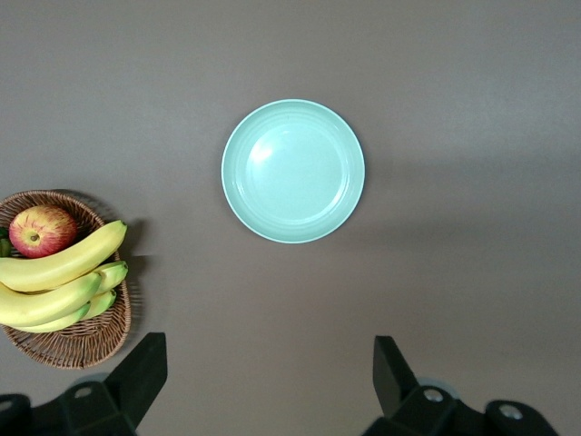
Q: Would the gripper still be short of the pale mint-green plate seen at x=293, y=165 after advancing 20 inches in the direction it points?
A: no
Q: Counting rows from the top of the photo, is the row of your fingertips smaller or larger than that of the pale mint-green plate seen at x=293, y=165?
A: larger
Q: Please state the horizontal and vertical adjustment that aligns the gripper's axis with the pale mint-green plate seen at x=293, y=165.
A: right 0.4 inches, up 4.4 inches
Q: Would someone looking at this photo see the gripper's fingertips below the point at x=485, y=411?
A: no
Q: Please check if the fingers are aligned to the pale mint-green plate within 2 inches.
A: no
